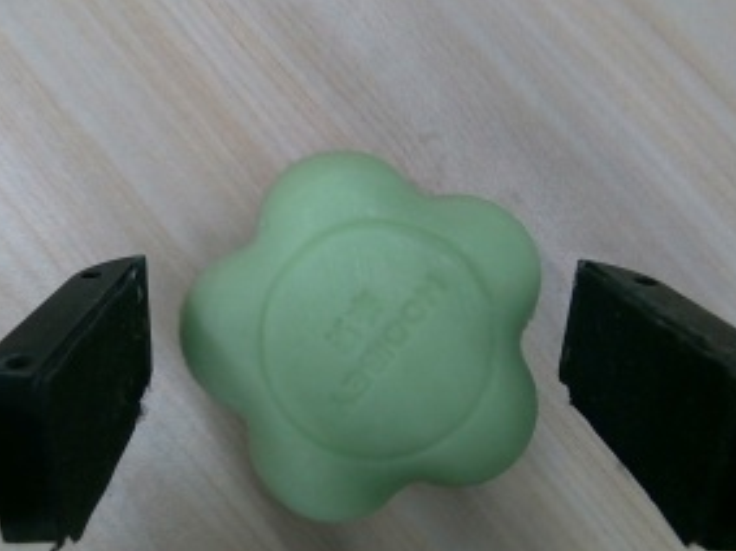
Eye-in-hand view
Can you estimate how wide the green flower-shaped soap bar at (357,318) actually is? Around 5.7 centimeters across.
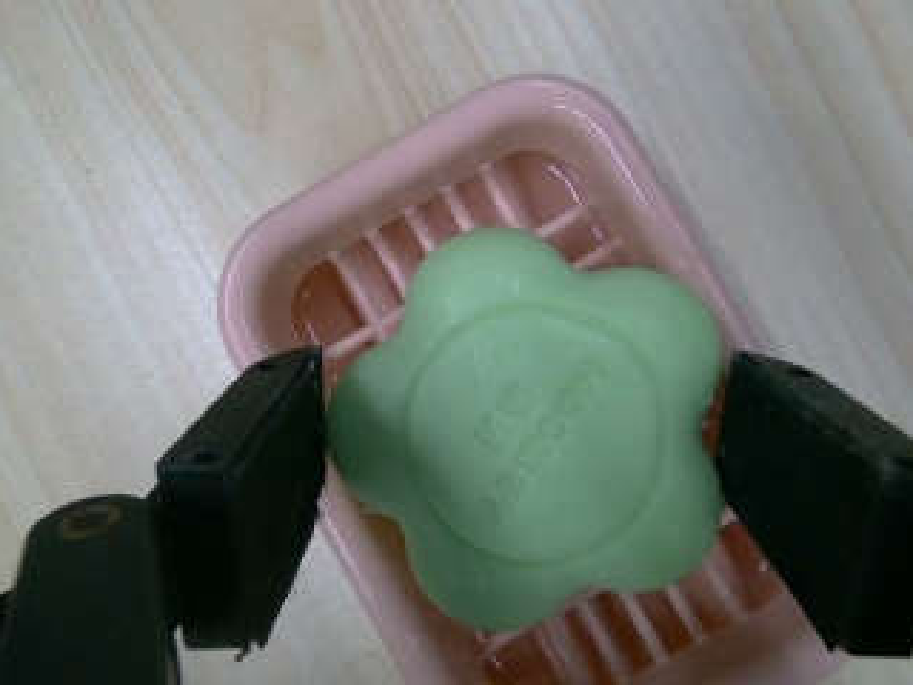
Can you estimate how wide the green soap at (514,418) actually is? Around 5.5 centimeters across.
